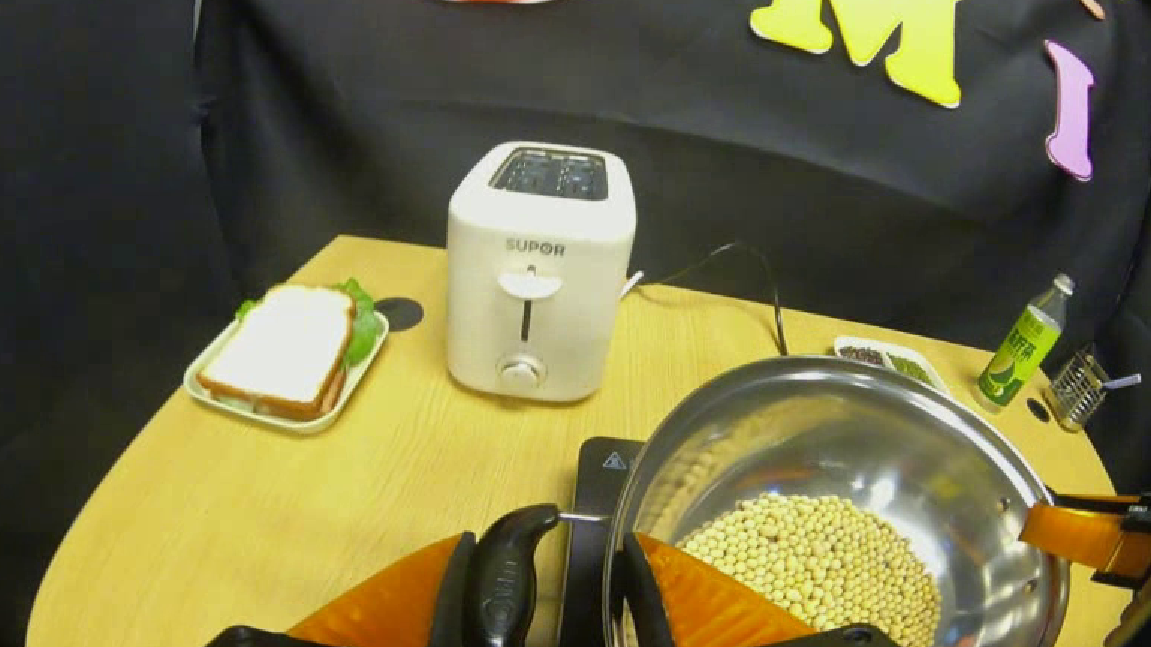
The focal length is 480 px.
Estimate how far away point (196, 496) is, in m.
0.220
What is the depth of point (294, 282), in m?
0.435
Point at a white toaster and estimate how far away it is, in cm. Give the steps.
Pixel: (544, 198)
Edge pixels: (448, 258), (623, 282)
Apparent span = √((623 − 448)² + (282 − 258)²) = 177 px
True span ≈ 10.8 cm
Depth = focal length × true span / apparent span = 480 × 10.8 / 177 = 29.3 cm
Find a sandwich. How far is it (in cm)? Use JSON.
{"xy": [291, 352], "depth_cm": 28.7}
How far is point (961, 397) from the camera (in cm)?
42.4
